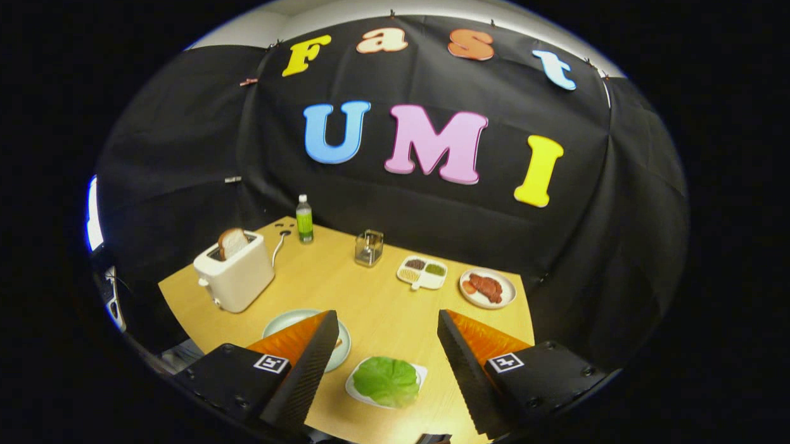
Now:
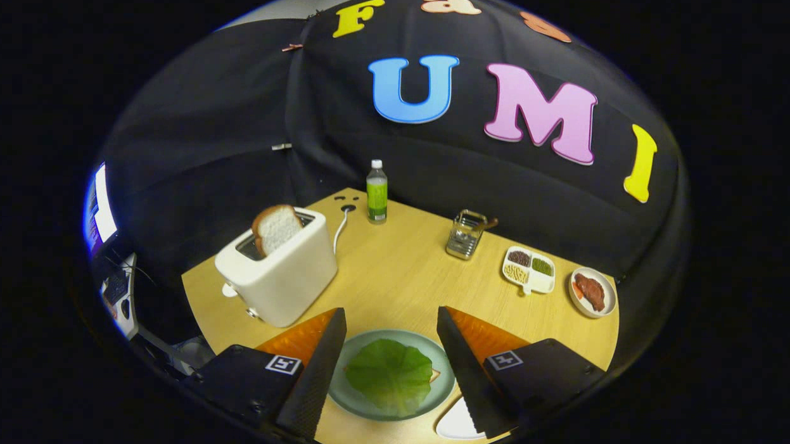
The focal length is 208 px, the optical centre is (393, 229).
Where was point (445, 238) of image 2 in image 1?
[354, 252]
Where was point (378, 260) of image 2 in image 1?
[303, 269]
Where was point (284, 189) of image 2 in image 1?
[234, 217]
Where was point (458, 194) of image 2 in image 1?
[368, 218]
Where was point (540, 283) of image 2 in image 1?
[430, 281]
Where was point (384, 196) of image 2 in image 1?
[309, 222]
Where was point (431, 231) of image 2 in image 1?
[346, 248]
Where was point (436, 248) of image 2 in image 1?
[348, 260]
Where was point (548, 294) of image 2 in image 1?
[438, 289]
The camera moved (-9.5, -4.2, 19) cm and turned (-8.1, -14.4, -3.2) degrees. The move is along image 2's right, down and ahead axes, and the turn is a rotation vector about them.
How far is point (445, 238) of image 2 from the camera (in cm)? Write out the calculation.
In image 1: (354, 252)
Lens distortion: small
With the camera's turn undone = (354, 252) rotated by (8.1, 14.4, 3.2) degrees = (406, 222)
Parallax in x = 406 - 445 = -39 px
Pixels from centre = 406 - 393 = 13 px
Depth = (focal length · move right - pixels from centre · move ahead) / parallax = (208 · (-9.5) - 13 · 19) / (-39) = (-1976 - 247) / (-39) = -2223 / (-39) = 57.0 cm
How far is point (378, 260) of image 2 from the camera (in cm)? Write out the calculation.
In image 1: (303, 269)
Lens distortion: too large to triangulate
Estimated depth ≈ 49.8 cm
